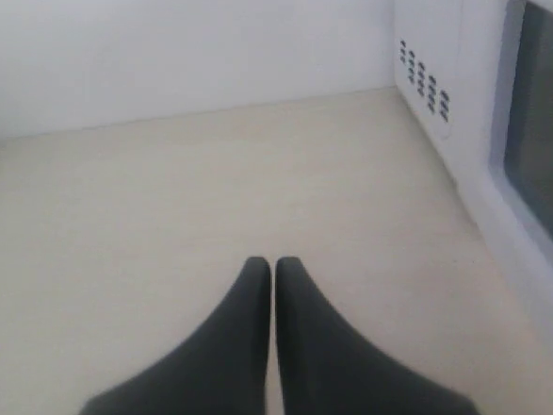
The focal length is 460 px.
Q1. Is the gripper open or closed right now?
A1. The gripper is closed, or very nearly so, with only a thin gap between its two dark fingers.

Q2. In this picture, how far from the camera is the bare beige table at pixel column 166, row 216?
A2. Looks like 0.485 metres.

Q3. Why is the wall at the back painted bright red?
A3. The wall at the back isn't red; it's white.

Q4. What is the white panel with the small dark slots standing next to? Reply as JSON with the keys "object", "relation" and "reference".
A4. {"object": "white panel with small dark slots", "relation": "next to", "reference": "beige surface"}

